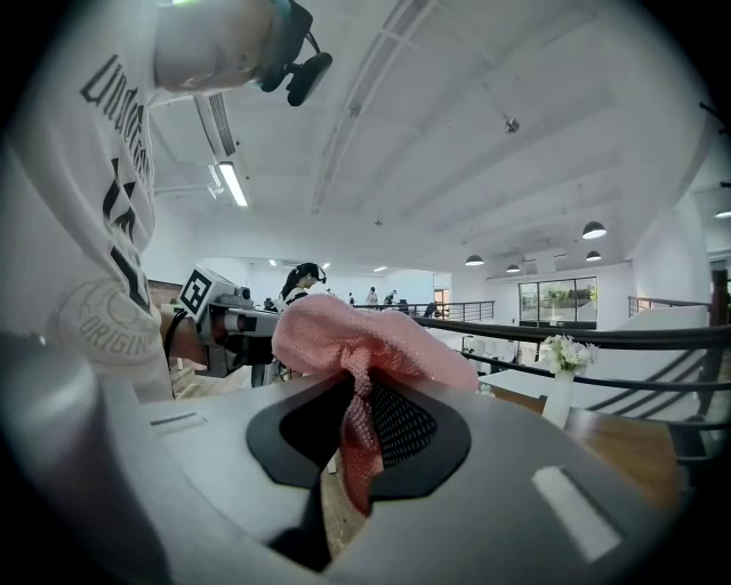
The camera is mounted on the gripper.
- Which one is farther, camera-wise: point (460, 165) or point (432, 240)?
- Point (432, 240)
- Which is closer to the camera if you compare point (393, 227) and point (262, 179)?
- Point (262, 179)
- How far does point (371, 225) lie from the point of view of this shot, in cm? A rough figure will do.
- Around 480 cm
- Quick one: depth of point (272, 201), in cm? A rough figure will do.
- Around 354 cm
